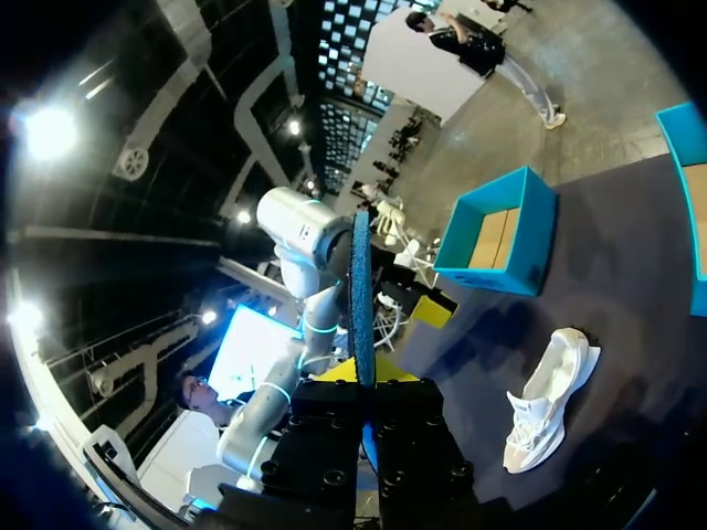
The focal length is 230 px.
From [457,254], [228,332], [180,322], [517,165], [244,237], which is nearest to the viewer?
[457,254]

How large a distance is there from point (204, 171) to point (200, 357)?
17.309 feet

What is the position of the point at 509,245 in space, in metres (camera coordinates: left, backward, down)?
(-0.438, -0.624, -0.080)

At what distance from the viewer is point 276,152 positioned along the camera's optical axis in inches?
239.17

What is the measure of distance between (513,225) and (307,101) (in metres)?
7.662

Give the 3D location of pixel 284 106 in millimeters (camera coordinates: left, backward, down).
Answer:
(2363, -5023, -4642)

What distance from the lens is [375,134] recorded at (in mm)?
6651

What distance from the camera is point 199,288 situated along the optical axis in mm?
5378

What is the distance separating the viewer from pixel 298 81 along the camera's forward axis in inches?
186.72

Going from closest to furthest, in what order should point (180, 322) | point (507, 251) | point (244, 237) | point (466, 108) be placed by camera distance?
point (507, 251) → point (466, 108) → point (180, 322) → point (244, 237)

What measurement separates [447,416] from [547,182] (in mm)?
1872

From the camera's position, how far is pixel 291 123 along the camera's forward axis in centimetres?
573.9

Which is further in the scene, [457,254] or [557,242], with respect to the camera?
[457,254]

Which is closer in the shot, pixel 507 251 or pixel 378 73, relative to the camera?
pixel 507 251

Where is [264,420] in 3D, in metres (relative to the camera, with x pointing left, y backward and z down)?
(0.247, -0.430, 0.353)

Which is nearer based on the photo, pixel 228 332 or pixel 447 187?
pixel 228 332

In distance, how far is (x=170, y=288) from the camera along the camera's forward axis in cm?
430.8

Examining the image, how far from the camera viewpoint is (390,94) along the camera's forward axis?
206.44 inches

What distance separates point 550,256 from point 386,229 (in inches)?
109.40

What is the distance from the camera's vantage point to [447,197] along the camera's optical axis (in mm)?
3415

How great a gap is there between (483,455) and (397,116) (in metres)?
7.768

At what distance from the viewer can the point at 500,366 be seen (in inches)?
18.78

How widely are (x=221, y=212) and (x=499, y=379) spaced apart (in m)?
6.603
